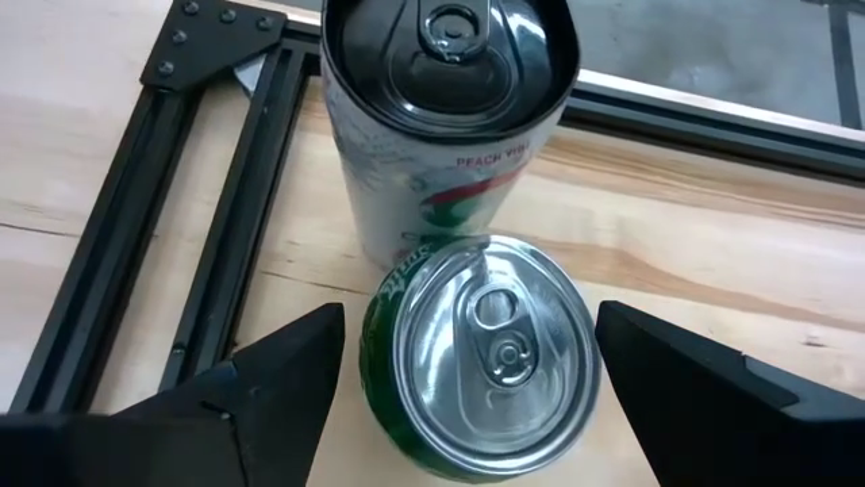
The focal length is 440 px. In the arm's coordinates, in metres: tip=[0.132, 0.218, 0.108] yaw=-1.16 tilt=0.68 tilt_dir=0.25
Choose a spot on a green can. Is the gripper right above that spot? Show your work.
Green can: at (493, 355)
Where the gripper would land: (466, 330)
Offset right in the picture ~ 0.008 m
Offset up in the picture ~ -0.007 m
Picture right, in the arm's axes = (cos(yaw), sin(yaw)) = (cos(-1.16), sin(-1.16)) = (0.399, -0.917)
Picture up, in the arm's axes = (-sin(yaw), cos(yaw)) = (0.917, 0.399)
Move = offset right * picture right + offset up * picture up = 0.008 * (0.399, -0.917) + (-0.007) * (0.917, 0.399) = (-0.003, -0.010) m
New position = tip + move = (0.132, 0.218) + (-0.003, -0.010) = (0.129, 0.208) m
Length of the move = sqrt((-0.003)**2 + (-0.010)**2) = 0.010 m
Lined up (within 0.02 m)? 0.010 < 0.02, so yes
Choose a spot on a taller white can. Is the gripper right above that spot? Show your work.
Taller white can: at (446, 94)
Where the gripper would land: (466, 330)
Offset right in the picture ~ -0.012 m
Offset up in the picture ~ 0.043 m
Picture right, in the arm's axes = (cos(yaw), sin(yaw)) = (cos(-1.16), sin(-1.16)) = (0.399, -0.917)
Picture up, in the arm's axes = (-sin(yaw), cos(yaw)) = (0.917, 0.399)
Move = offset right * picture right + offset up * picture up = -0.012 * (0.399, -0.917) + 0.043 * (0.917, 0.399) = (0.035, 0.028) m
New position = tip + move = (0.132, 0.218) + (0.035, 0.028) = (0.167, 0.246) m
Length of the move = sqrt(0.035**2 + 0.028**2) = 0.045 m
Lined up (within 0.02 m)? 0.045 >= 0.02, so no
